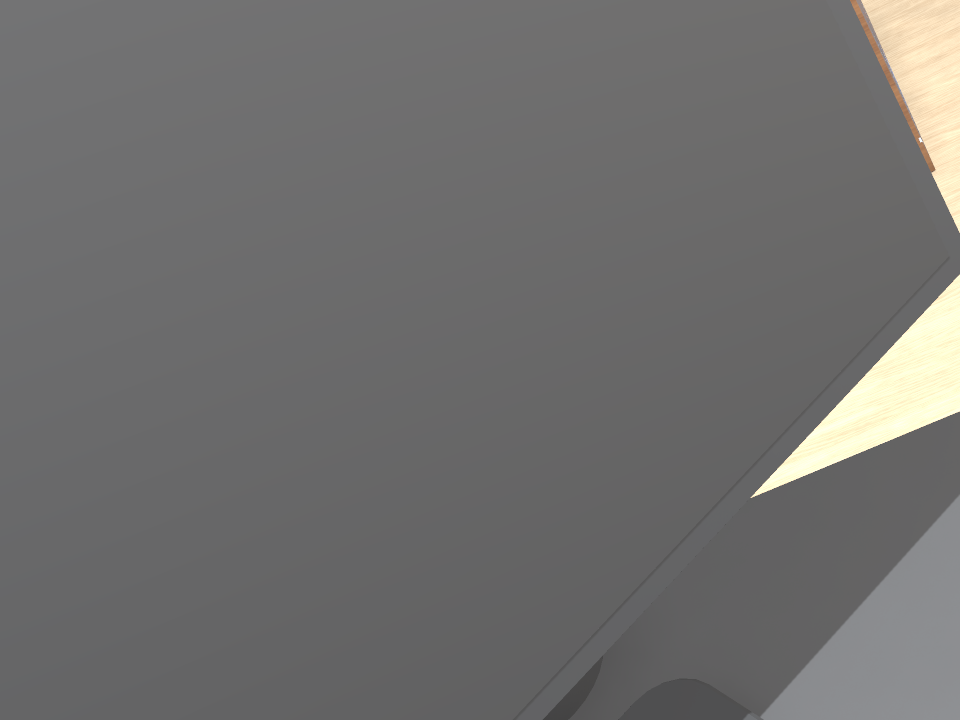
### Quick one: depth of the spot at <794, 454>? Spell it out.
Seventy-five inches.

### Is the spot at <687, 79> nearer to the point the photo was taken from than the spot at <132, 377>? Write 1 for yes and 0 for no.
0

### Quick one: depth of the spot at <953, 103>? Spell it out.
Eighty-seven inches.

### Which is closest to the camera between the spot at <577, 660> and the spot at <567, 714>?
The spot at <577, 660>.

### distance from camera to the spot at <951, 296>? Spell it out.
Seventy-seven inches.

